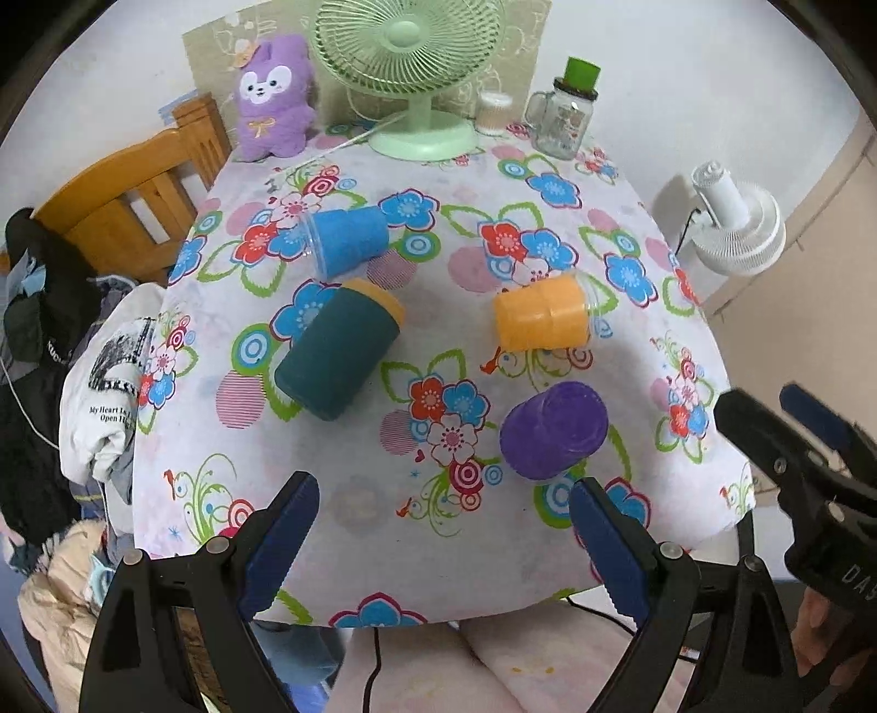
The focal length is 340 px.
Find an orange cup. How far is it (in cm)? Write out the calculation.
Location: (543, 315)
Edges: (540, 280), (552, 349)
Apparent size = sqrt((552 - 540)^2 + (349 - 280)^2) = 70 px
Physical size: about 6.0 cm
Depth = focal length * physical size / apparent size = 340 * 6.0 / 70 = 29.1 cm
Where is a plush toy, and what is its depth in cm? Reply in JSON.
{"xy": [275, 119], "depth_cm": 34.8}
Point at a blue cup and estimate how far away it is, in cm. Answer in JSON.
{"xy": [342, 238], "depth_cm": 28.2}
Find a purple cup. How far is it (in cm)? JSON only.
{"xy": [562, 426], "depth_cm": 20.5}
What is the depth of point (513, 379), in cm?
30.2
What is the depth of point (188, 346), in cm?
28.9
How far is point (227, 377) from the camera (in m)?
0.282
